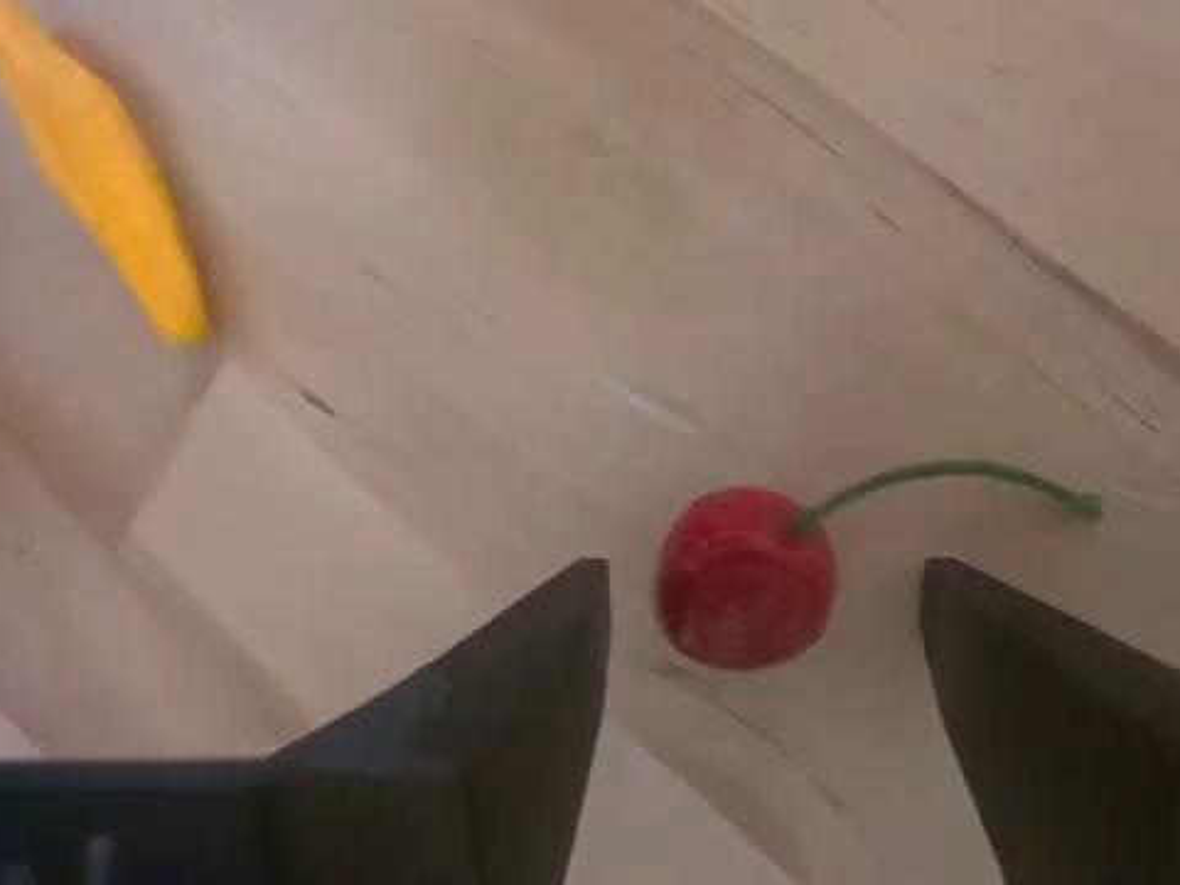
Prompt: If the yellow pepper located at [87, 148] is struck on the side facing away from the red cherry located at [748, 576], which way does it get knocked from the camera's view, right or left?
Response: right

Prompt: Say someone nudges the yellow pepper located at [87, 148] straight toward the middle of the picture. Would it slide left or right?
Response: right

Prompt: If you convert top-origin pixel y to y-up coordinates using y' = height - y, which has the larger y', the red cherry located at [748, 576] or the yellow pepper located at [87, 148]?
Response: the yellow pepper

